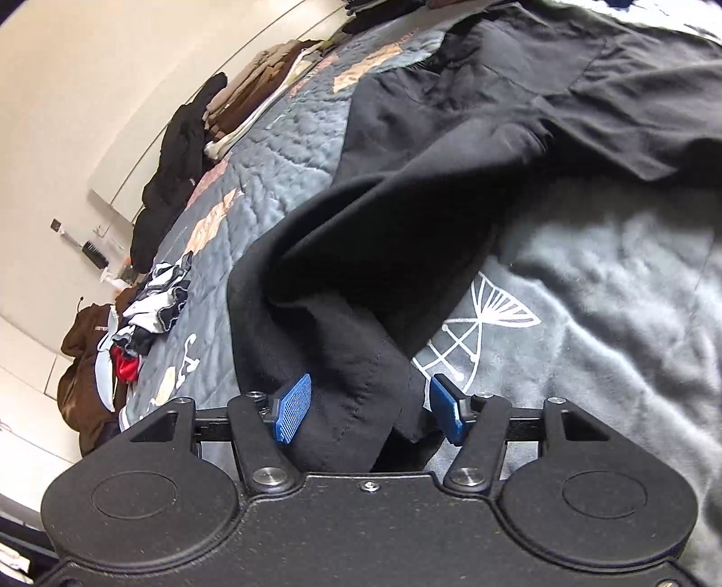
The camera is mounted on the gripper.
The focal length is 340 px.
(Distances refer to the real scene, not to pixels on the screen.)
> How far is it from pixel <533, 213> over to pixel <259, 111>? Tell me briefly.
About 118.4 centimeters apart.
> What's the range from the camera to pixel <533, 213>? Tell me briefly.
18.7 centimeters, roughly.
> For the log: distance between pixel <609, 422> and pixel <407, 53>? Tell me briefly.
approx 67.2 centimeters
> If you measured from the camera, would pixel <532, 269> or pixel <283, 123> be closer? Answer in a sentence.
That would be pixel <532, 269>.
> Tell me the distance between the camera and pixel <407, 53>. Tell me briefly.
Around 52.7 centimeters.
